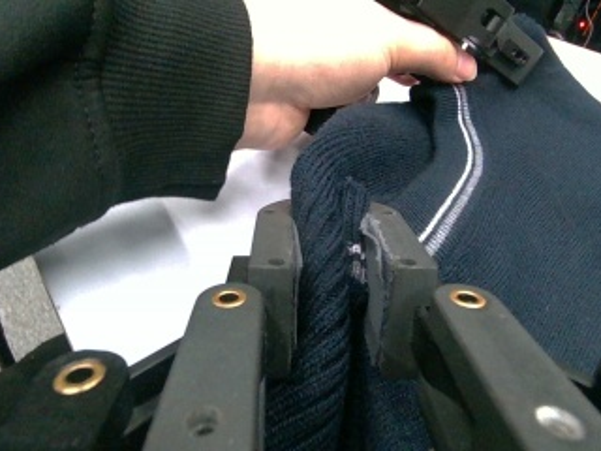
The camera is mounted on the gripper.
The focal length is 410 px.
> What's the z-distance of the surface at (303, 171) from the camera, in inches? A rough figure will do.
5
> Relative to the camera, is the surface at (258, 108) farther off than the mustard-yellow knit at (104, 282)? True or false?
not in view
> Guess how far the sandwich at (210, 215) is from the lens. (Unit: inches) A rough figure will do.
no sandwich visible
